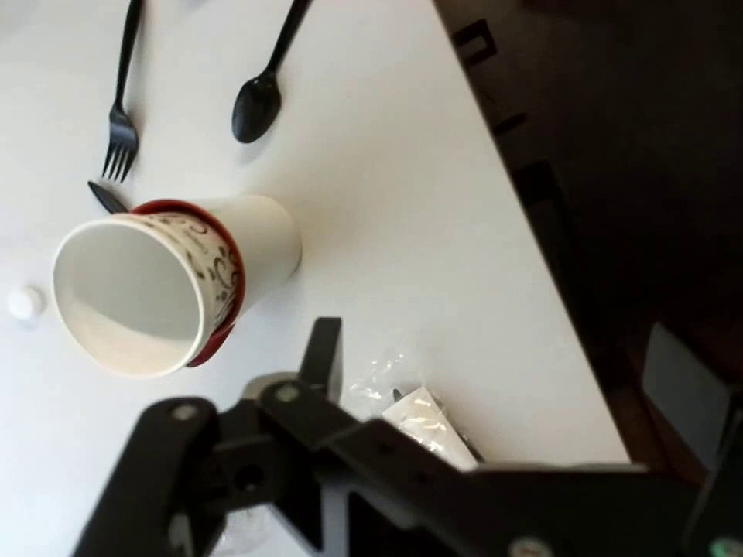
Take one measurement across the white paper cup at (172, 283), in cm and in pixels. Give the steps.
Real size: about 16.2 cm
Edge pixels: (62, 320), (300, 241)
Size in pixels = sqrt((300 - 62)^2 + (320 - 241)^2) = 251 px
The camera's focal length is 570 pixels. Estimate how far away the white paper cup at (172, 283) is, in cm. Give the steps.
Distance from the camera = focal length * real size / size in pixels = 570 * 16.2 / 251 = 36.8 cm
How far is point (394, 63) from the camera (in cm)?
37.7
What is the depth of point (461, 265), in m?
0.399
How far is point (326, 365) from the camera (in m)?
0.129
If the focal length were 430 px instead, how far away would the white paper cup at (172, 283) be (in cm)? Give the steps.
Distance from the camera = focal length * real size / size in pixels = 430 * 16.2 / 251 = 27.8 cm
